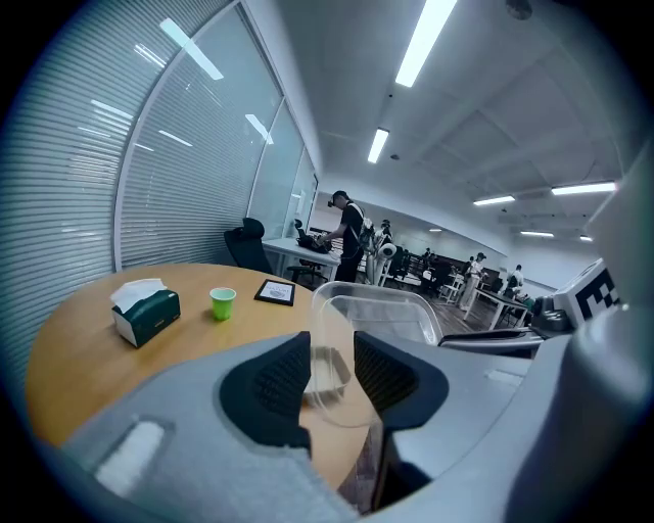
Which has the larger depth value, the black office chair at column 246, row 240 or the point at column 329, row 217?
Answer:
the point at column 329, row 217
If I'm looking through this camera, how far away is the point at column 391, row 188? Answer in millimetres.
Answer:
4033 millimetres
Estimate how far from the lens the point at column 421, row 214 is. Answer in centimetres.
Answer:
408.1 centimetres
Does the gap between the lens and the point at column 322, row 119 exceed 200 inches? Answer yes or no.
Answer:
no
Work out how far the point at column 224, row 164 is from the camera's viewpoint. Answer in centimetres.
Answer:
88.9 centimetres
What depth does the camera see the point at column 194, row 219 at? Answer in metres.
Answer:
0.794 metres
